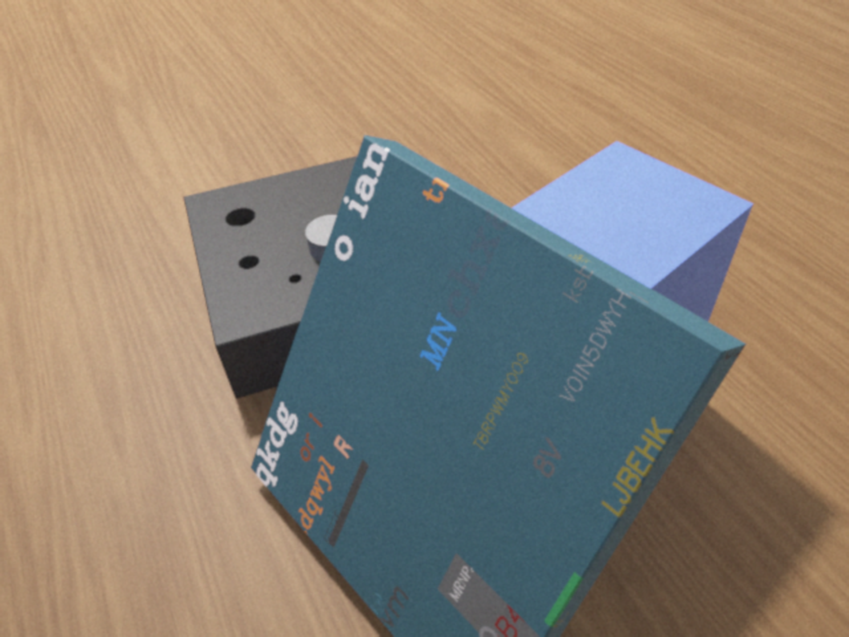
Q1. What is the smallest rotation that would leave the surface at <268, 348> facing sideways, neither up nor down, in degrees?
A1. 0°

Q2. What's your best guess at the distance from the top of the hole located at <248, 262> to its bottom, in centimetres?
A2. 0.5 centimeters

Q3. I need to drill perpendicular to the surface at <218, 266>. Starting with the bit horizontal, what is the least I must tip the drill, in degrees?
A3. 90°

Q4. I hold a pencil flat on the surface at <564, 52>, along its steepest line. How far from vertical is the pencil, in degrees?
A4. 90°

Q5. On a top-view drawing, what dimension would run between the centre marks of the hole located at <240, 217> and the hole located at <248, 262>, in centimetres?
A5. 2.9 centimeters

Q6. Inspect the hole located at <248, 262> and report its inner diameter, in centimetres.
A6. 0.8 centimeters

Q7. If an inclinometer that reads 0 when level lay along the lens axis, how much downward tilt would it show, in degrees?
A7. 46°

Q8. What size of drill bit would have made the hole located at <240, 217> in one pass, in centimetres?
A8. 1.2 centimeters

